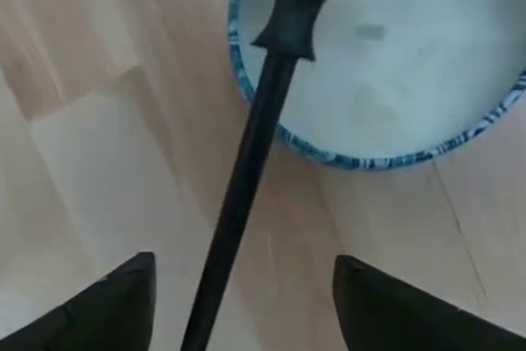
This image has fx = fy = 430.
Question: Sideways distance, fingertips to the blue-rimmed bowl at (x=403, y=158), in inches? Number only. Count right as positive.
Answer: +1.0

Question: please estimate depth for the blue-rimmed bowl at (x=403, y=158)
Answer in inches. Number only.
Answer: 3.1

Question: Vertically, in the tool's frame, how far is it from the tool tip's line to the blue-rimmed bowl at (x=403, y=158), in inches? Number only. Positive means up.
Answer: +1.4

